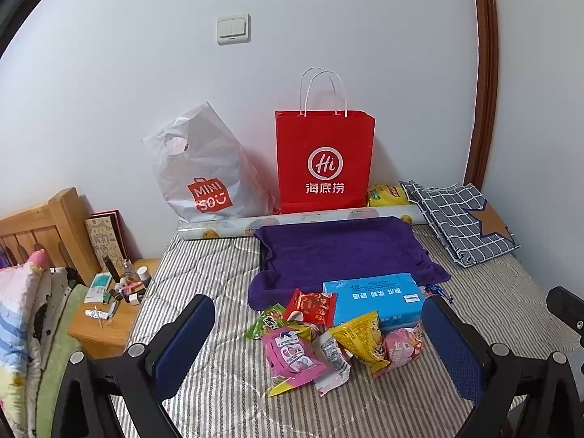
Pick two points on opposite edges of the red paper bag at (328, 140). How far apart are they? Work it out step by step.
Physical span ≈ 22.6 cm
Edge pixels: (276, 143), (373, 139)
Span in the image = √((373 − 276)² + (143 − 139)²) = 97 px
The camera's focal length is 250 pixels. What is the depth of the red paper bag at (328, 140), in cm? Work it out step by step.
Depth = focal length × physical span ÷ span in the image = 250 × 22.6 ÷ 97 = 58.2 cm
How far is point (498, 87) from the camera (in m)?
0.577
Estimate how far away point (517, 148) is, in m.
0.564
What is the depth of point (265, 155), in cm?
66.9
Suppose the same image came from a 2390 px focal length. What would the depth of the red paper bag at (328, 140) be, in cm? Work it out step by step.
Depth = focal length × physical span ÷ span in the image = 2390 × 22.6 ÷ 97 = 556.8 cm
